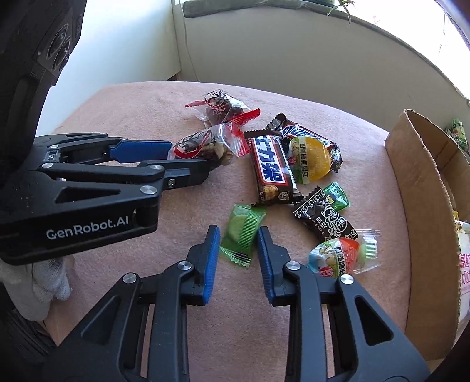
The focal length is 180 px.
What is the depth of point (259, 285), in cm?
10.2
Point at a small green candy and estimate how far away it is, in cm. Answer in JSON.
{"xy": [338, 195], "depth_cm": 12.7}
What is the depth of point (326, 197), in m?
0.119
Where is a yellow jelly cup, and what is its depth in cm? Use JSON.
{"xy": [311, 160], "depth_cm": 13.6}
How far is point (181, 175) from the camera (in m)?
0.104
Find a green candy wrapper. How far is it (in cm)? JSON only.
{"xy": [242, 231], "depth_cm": 11.9}
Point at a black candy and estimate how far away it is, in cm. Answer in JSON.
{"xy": [327, 219], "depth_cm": 11.2}
